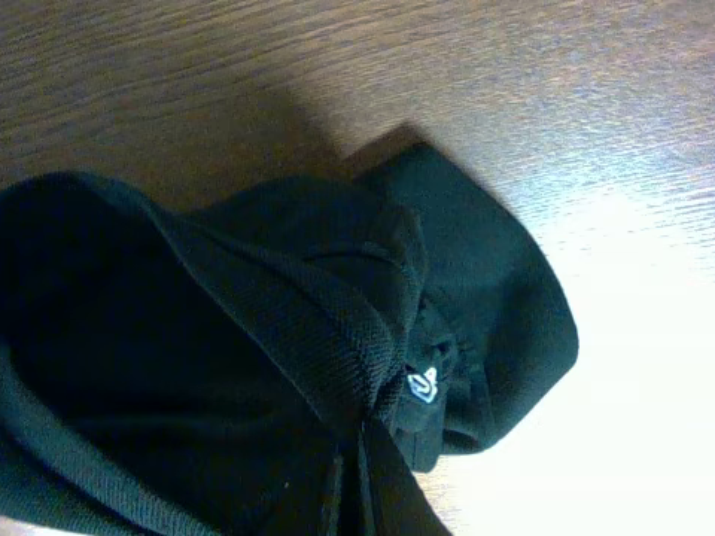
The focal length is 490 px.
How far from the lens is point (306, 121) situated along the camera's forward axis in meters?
0.24

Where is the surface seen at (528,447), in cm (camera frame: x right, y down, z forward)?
(10.8, 11.4, 30.7)

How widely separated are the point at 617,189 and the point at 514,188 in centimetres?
5.1

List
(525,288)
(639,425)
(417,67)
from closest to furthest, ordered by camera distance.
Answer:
(417,67) → (525,288) → (639,425)

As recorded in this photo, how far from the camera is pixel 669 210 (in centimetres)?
24.7

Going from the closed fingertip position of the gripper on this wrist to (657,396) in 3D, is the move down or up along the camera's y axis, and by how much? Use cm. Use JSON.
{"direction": "down", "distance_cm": 4.2}

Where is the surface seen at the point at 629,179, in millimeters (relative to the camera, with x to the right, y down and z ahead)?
(135, -44, 242)

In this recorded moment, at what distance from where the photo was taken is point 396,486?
6.6cm

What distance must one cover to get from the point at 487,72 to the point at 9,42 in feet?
0.76

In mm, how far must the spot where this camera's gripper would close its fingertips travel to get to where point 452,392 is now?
189

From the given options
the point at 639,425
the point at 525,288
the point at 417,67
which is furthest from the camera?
the point at 639,425

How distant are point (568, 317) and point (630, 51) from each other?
13.1 cm

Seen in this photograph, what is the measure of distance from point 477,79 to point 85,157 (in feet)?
0.66

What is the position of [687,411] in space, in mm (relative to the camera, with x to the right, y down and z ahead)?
(199, 87, 292)

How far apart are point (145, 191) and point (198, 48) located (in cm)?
7.9

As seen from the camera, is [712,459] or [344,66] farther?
[712,459]

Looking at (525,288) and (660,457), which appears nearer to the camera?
(525,288)

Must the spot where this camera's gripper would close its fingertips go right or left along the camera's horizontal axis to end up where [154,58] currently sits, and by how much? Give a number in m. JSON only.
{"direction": "left", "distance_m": 0.096}

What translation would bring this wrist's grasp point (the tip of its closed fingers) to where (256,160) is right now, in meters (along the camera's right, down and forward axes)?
(-0.049, -0.090, 0.151)

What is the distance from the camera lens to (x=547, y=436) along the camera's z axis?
304 mm

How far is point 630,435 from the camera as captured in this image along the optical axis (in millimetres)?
301

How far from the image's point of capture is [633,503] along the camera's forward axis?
322 mm

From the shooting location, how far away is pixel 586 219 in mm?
250

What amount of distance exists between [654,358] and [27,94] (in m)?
0.37

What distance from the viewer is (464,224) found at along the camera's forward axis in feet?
0.81

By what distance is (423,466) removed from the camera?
282mm

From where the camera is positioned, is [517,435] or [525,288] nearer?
[525,288]
